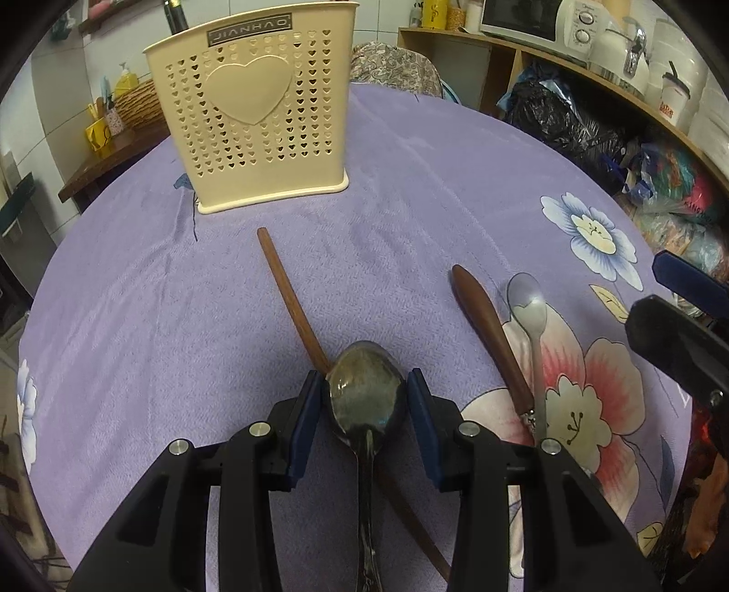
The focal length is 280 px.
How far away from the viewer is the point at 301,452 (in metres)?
0.076

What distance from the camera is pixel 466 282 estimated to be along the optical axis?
15.0cm

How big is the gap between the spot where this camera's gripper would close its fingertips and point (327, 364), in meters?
0.019

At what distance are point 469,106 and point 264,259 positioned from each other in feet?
3.881

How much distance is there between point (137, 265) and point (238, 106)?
0.461 ft

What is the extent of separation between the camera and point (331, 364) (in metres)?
0.132

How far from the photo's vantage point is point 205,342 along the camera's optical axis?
13.4cm

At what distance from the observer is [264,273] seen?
6.39 inches

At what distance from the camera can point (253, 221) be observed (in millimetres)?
190

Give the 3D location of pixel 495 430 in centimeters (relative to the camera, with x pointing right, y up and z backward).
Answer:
(6.3, -6.0, -11.4)

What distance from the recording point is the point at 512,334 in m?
0.144

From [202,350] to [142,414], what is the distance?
0.175ft

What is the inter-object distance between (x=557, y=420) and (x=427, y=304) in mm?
101

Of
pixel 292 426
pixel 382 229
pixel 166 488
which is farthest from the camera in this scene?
pixel 382 229

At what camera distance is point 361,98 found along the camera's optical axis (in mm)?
370

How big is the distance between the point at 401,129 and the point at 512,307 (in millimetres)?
277

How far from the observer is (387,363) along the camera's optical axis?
0.402ft

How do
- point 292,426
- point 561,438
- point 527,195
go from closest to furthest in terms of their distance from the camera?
point 292,426
point 561,438
point 527,195

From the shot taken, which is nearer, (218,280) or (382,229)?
(218,280)

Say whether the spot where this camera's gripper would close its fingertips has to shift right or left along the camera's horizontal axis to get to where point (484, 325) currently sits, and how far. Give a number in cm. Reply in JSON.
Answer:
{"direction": "right", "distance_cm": 6.3}

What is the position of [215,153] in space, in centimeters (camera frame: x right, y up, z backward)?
(-10.9, 11.2, -16.1)

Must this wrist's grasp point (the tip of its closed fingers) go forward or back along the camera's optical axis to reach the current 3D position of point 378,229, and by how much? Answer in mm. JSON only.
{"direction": "forward", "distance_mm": 57}

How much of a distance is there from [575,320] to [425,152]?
22.2 centimetres

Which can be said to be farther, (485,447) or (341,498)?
(341,498)

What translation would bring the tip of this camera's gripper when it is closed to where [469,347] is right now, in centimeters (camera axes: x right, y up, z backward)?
(5.6, 1.3, -0.9)

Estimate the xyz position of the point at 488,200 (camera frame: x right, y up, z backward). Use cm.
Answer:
(11.0, 9.4, -21.9)

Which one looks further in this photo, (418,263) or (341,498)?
(418,263)
